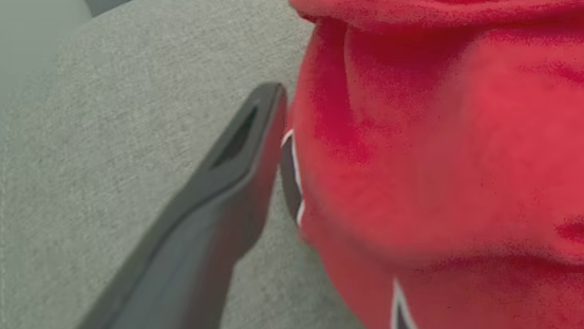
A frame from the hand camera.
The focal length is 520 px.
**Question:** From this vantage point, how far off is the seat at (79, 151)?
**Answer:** 22.1 centimetres

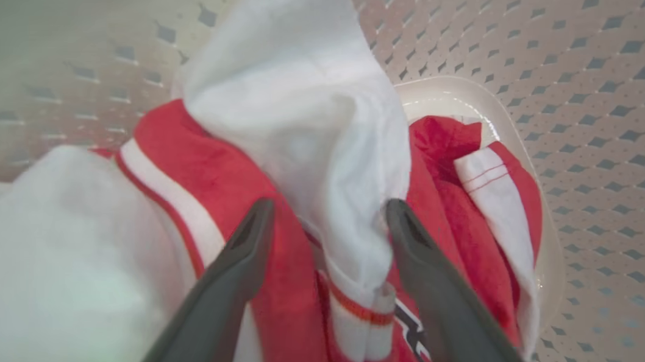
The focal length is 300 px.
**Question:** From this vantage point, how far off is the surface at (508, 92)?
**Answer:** 16.7 centimetres

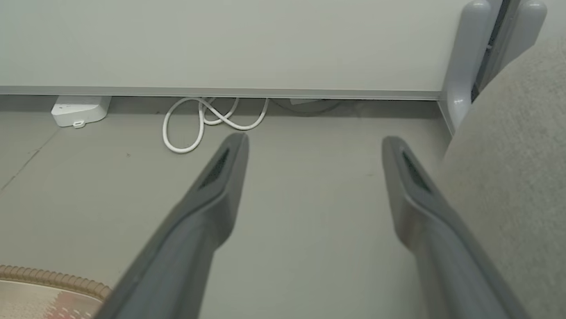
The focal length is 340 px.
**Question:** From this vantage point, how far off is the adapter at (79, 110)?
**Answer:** 69.2 centimetres

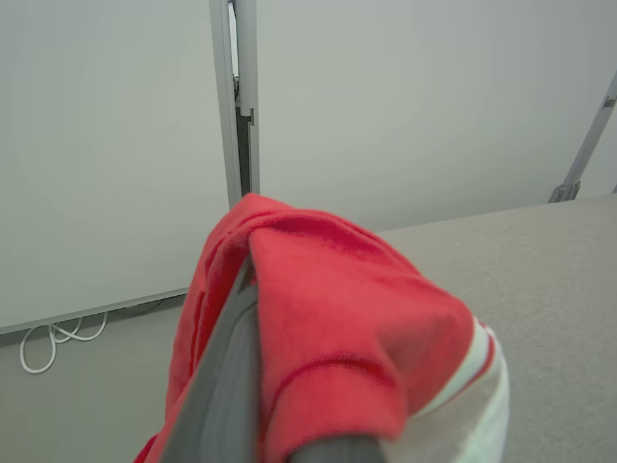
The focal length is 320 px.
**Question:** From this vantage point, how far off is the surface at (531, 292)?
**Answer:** 39.9 centimetres

